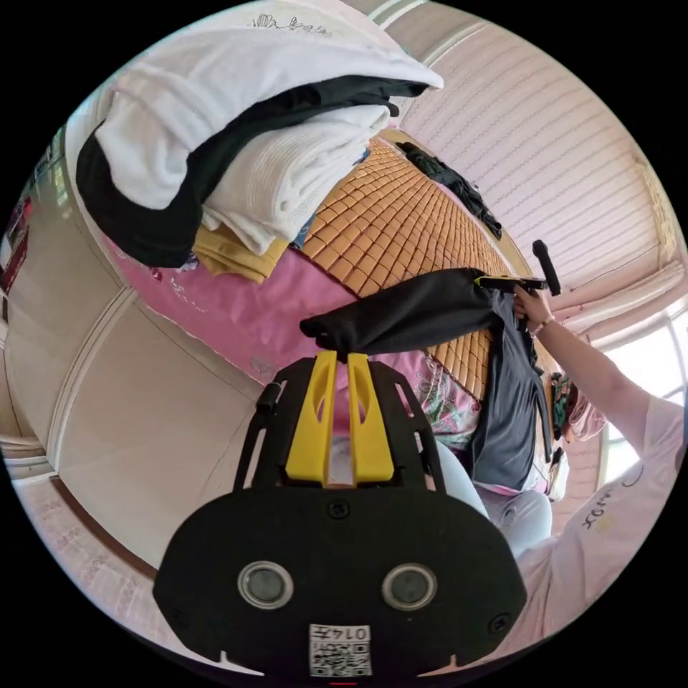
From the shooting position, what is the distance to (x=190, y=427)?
0.570 metres

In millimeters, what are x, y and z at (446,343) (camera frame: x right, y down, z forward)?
(194, -15, 367)

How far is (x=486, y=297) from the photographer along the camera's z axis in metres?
0.510

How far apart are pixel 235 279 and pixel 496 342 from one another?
1.982 feet

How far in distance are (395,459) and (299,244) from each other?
276 mm

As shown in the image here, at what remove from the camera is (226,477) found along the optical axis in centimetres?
58.2

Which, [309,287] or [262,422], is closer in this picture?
[262,422]

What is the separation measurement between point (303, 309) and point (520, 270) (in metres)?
1.759

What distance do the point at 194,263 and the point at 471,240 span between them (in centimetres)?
92.9

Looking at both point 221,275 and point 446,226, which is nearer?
point 221,275

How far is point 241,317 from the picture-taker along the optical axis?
24.7 centimetres

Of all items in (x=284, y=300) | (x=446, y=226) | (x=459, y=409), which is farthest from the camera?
(x=446, y=226)

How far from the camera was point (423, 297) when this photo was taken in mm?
368

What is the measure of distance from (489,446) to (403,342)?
367mm

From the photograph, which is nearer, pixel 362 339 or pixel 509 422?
pixel 362 339

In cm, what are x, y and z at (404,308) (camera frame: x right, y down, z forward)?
(9.7, -7.2, 32.7)

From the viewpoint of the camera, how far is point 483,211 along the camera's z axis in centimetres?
93.2

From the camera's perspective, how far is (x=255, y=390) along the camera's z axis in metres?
0.718

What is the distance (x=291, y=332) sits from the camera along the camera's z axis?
0.847 ft

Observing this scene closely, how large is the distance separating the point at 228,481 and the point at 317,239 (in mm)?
820

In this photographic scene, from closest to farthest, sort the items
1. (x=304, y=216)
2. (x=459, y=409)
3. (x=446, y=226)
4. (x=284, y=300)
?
(x=304, y=216) → (x=284, y=300) → (x=459, y=409) → (x=446, y=226)

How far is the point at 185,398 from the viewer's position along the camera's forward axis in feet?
1.932

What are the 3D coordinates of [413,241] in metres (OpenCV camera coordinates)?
(0.156, -0.258, 0.420)
